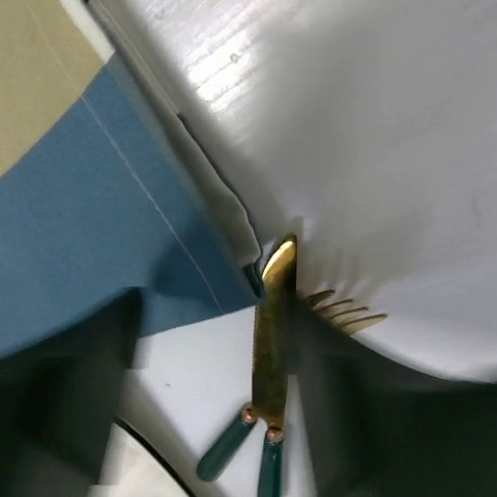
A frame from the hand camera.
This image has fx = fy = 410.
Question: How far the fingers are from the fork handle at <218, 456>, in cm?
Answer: 13.0 centimeters.

